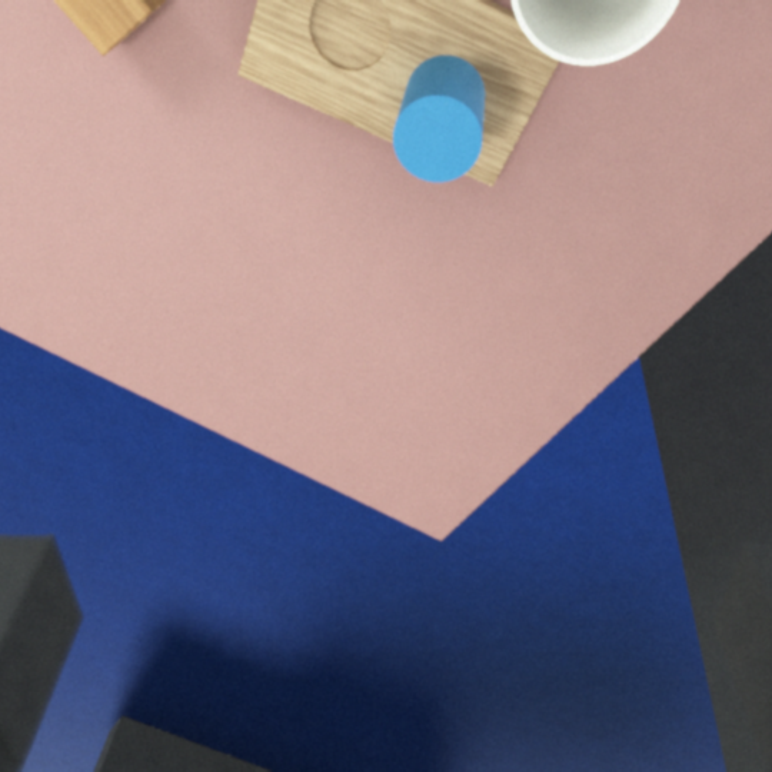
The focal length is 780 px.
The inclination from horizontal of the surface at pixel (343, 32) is 0 degrees.
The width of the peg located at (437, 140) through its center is 0.039 m.
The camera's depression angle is 50 degrees.
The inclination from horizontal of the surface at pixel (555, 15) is 86 degrees.
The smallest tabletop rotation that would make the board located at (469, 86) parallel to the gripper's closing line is 22 degrees.
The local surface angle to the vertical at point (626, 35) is 2 degrees.
